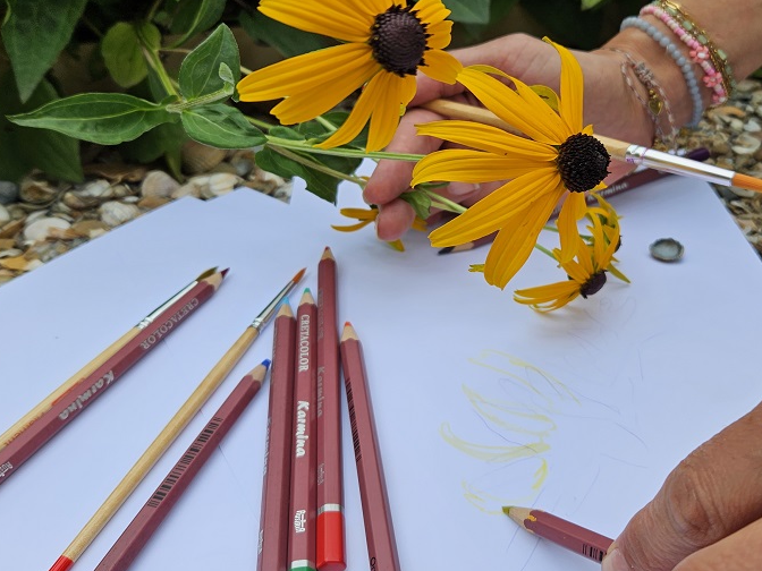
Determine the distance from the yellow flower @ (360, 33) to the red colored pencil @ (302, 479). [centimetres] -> 15.2 centimeters
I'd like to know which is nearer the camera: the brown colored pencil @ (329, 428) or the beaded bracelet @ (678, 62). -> the brown colored pencil
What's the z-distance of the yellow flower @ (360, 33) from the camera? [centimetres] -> 33.2 centimeters
